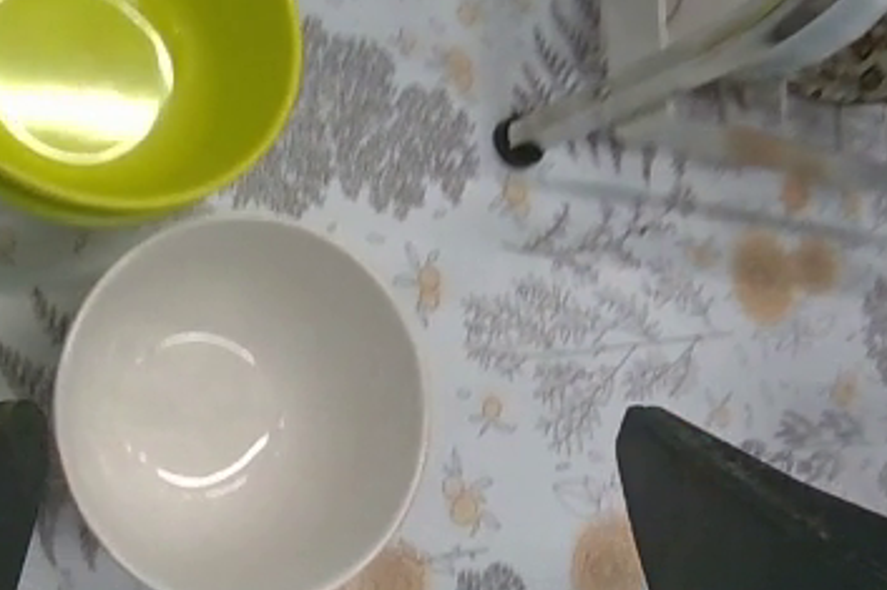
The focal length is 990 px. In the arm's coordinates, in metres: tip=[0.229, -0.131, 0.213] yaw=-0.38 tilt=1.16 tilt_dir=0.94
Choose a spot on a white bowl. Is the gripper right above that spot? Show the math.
White bowl: pixel (239, 400)
Spot straight below the gripper: (84, 470)
Offset right in the image ≈ 0.067 m
Offset up in the image ≈ 0.029 m
Image right, in the arm's axes = (cos(yaw), sin(yaw)) = (cos(-0.38), sin(-0.38)) = (0.929, -0.371)
Image up, in the arm's axes = (-sin(yaw), cos(yaw)) = (0.371, 0.929)
Move = offset right · image right + offset up · image up = 0.067 · (0.929, -0.371) + 0.029 · (0.371, 0.929) = (0.073, 0.002) m
Goal = tip + move = (0.229, -0.131) + (0.073, 0.002) = (0.302, -0.129) m
Distance to move = √(0.073² + 0.002²) = 0.073 m
Lined up (within 0.02 m)? 0.073 ≥ 0.02, so no
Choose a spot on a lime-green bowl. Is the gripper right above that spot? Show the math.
Lime-green bowl: pixel (94, 11)
Spot straight below the gripper: (84, 470)
Offset right in the image ≈ -0.003 m
Offset up in the image ≈ 0.141 m
Image right, in the arm's axes = (cos(yaw), sin(yaw)) = (cos(-0.38), sin(-0.38)) = (0.929, -0.371)
Image up, in the arm's axes = (-sin(yaw), cos(yaw)) = (0.371, 0.929)
Move = offset right · image right + offset up · image up = -0.003 · (0.929, -0.371) + 0.141 · (0.371, 0.929) = (0.050, 0.132) m
Goal = tip + move = (0.229, -0.131) + (0.050, 0.132) = (0.279, 0.001) m
Distance to move = √(0.050² + 0.132²) = 0.141 m
Lined up (within 0.02 m)? 0.141 ≥ 0.02, so no
